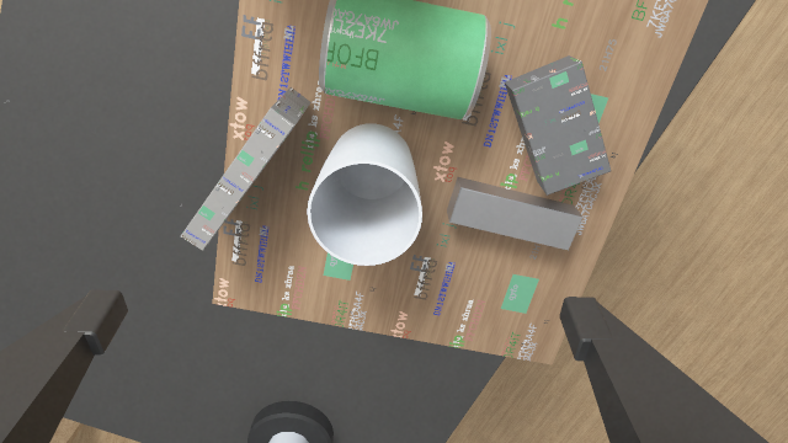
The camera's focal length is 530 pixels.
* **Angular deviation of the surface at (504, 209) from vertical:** 90 degrees
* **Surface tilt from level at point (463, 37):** 37 degrees
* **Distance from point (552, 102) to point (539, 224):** 4.1 inches
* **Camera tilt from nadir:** 25 degrees
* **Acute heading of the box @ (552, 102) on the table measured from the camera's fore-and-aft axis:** 23 degrees
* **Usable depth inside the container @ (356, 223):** 4.3 inches
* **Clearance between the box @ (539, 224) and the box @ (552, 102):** 0.5 inches
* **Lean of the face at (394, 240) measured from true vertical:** 1 degree
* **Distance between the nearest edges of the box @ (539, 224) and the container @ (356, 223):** 1.5 inches
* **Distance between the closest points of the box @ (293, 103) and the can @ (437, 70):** 0.9 inches
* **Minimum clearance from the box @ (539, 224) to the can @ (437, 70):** 2.4 inches
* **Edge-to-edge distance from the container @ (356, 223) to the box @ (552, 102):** 3.5 inches
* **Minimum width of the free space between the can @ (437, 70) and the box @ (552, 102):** 1.2 inches
